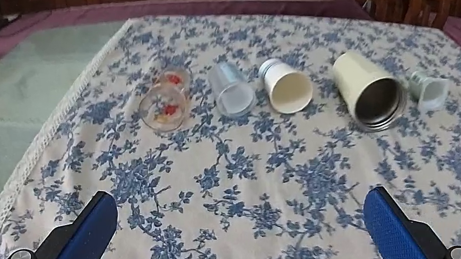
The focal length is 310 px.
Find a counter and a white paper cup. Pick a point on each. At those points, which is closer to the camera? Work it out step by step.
Counter: pixel (242, 216), depth ≈ 32.6 cm
White paper cup: pixel (287, 87), depth ≈ 46.7 cm
Comparison: 32.6 < 46.7
Closer to the camera: counter
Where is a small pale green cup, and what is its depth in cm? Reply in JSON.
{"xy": [429, 89], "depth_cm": 47.2}
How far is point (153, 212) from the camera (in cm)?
32.5
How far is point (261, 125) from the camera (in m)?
0.460
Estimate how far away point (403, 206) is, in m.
0.327
